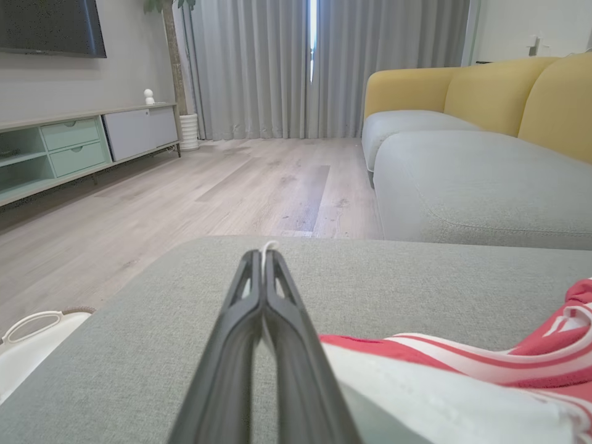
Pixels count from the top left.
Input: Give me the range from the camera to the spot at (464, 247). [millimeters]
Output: roughly 434 millimeters
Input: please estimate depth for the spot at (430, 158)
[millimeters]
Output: roughly 969 millimeters
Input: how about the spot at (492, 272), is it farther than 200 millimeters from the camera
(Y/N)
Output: Y
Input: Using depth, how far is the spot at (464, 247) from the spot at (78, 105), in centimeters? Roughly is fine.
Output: roughly 255 centimeters
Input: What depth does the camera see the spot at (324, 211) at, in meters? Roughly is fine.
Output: roughly 1.53 meters
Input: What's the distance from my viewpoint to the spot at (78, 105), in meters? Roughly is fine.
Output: roughly 2.02 meters
